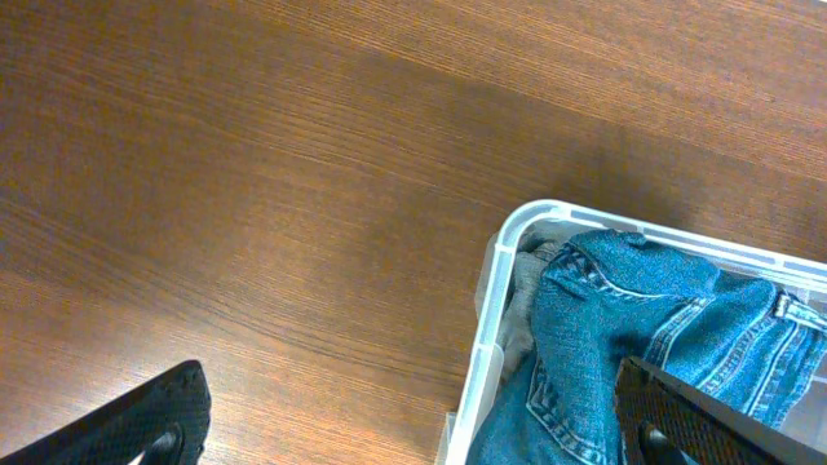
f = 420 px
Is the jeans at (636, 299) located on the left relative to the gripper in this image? no
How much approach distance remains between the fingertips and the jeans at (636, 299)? 13.3 cm
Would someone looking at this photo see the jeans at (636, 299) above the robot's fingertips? yes
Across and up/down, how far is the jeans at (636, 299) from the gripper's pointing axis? right 13.1 cm; down 7.0 cm
